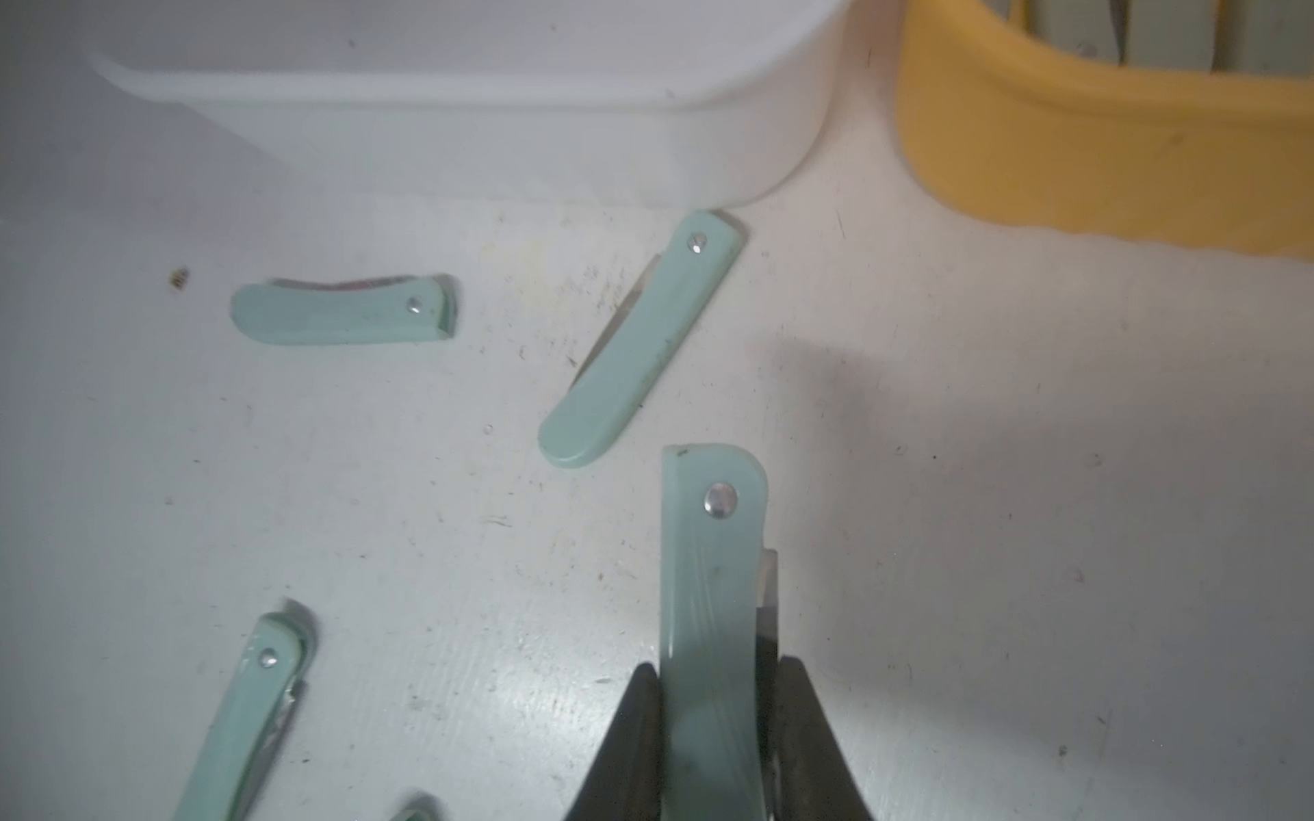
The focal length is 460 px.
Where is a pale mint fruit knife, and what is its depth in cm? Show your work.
Pixel: (664, 303)
Edge pixels: (556, 465), (721, 218)
Apparent size = √((721 - 556)² + (465 - 218)²) = 297 px
Physical size ≈ 10.0 cm
Depth = focal length · physical size / apparent size = 460 · 10.0 / 297 = 15.5 cm
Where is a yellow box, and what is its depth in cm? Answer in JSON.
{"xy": [1037, 135], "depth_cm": 10.9}
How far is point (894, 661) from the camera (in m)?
0.138
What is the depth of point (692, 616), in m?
0.082
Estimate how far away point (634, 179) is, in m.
0.153
